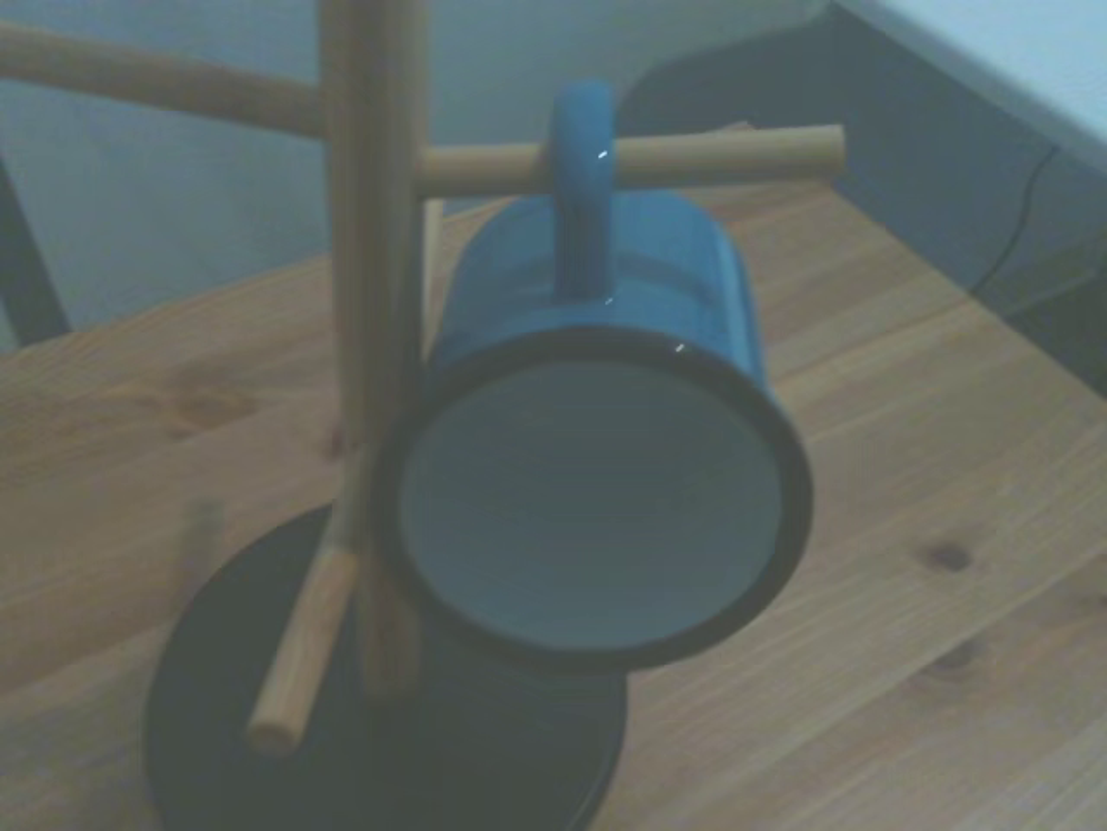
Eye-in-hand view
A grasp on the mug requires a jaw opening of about 8.8 centimeters.
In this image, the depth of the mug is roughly 23.3 centimeters.
